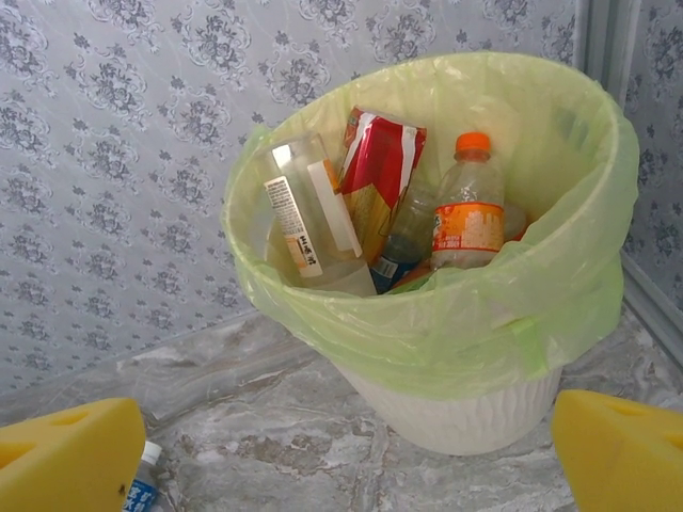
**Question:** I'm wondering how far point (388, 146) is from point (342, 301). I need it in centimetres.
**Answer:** 18.6

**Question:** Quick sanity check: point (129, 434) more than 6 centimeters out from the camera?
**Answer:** Yes

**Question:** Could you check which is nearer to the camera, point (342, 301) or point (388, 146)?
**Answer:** point (342, 301)

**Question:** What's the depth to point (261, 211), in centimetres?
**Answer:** 34.1

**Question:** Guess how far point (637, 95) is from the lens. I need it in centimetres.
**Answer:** 43.7

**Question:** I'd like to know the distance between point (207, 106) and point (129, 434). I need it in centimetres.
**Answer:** 41.7

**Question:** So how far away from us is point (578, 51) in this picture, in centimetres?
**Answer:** 45.3

